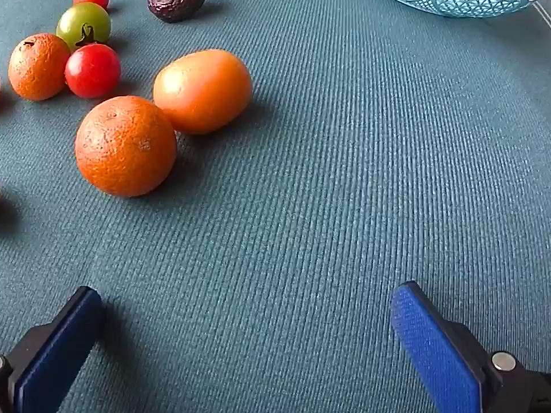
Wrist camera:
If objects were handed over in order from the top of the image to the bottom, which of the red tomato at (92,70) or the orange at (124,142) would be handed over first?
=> the red tomato
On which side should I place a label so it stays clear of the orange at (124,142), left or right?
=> right
